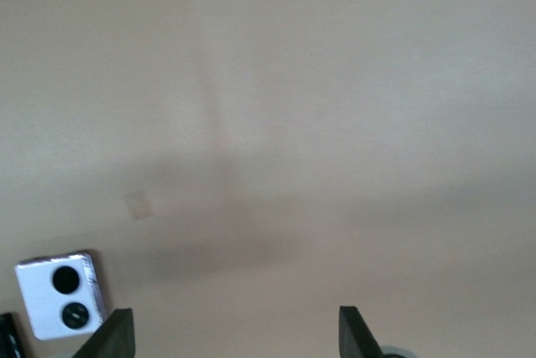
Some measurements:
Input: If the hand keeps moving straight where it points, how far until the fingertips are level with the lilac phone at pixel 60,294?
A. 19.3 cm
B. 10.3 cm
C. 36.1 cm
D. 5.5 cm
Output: A.
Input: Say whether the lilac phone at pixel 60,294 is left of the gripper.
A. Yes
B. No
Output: A.
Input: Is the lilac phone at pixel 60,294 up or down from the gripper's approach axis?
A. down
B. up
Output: A.
